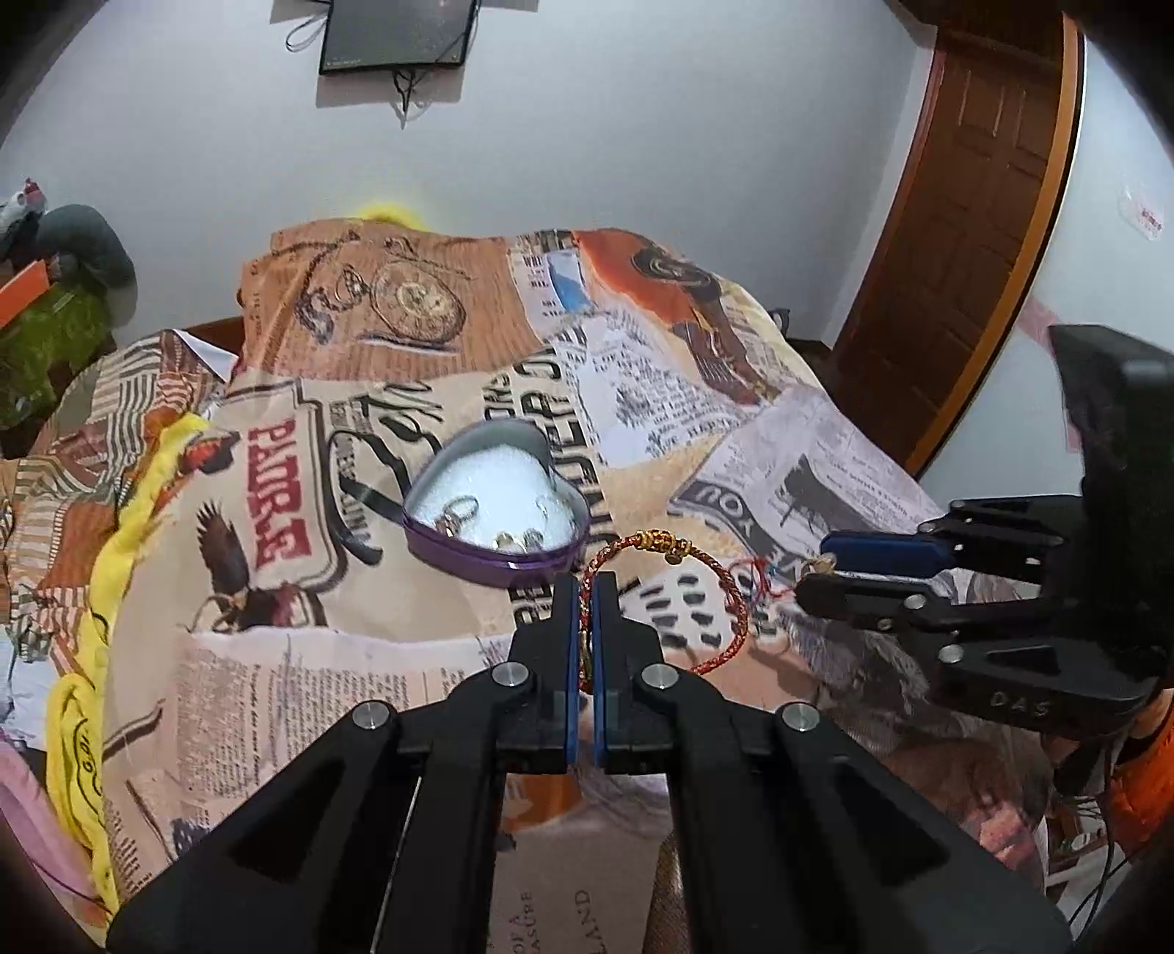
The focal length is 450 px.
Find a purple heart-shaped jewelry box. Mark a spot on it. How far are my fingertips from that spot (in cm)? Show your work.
Where the fingertips would meet: at (587, 590), depth ≈ 13.1 cm
Purple heart-shaped jewelry box: at (491, 568), depth ≈ 22.6 cm
Ahead = object depth − fingertip depth = 22.6 − 13.1 = 9.5 cm
Right of the fingertips ≈ -5.0 cm
Down from the fingertips ≈ 1.4 cm
Straight-line distance = √(ahead² + right² + down²) = √(9.5² + (-5.0)² + 1.4²) = 10.8 cm
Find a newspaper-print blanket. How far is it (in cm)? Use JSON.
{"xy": [275, 604], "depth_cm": 18.2}
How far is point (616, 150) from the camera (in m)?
1.163
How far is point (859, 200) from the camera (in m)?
1.527
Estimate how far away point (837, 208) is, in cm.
153.5
